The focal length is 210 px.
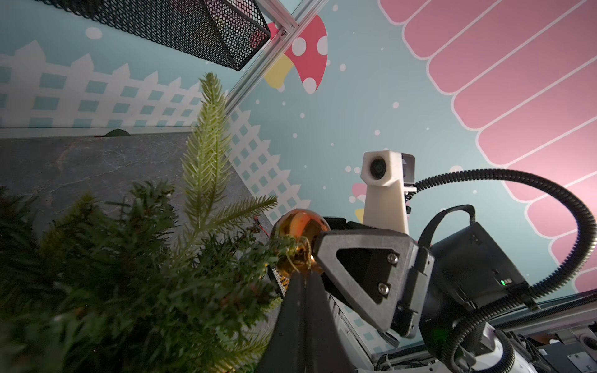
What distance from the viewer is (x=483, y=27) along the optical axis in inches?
17.96

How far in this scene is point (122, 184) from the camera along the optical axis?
17.21 inches

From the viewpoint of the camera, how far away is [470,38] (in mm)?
468

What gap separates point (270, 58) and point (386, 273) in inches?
25.77

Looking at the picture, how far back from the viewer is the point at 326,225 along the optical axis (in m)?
0.163

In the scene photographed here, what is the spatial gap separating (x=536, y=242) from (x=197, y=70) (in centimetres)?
93.0

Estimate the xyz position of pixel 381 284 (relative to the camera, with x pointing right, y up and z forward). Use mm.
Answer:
(60, -69, 149)

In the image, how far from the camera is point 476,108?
0.497 metres

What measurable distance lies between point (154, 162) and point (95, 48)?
0.242 metres

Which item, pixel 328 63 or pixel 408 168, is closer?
pixel 408 168

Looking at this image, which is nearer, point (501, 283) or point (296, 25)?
point (501, 283)

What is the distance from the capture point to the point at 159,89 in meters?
0.502

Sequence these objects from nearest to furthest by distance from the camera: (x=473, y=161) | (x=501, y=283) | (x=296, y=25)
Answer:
1. (x=501, y=283)
2. (x=473, y=161)
3. (x=296, y=25)

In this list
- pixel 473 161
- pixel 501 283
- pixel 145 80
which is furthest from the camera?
pixel 473 161

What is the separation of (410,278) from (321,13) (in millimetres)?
652

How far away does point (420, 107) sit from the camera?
53.8 centimetres

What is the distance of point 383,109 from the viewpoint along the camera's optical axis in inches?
22.44

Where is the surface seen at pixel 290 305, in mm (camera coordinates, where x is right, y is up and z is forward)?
(-2, -40, 72)

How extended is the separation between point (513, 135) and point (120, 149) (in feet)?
2.963

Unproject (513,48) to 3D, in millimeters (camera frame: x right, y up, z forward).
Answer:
(466, 269, 448)

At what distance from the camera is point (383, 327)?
0.138 m

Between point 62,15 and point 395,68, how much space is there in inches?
25.05

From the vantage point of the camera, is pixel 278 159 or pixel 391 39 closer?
pixel 391 39
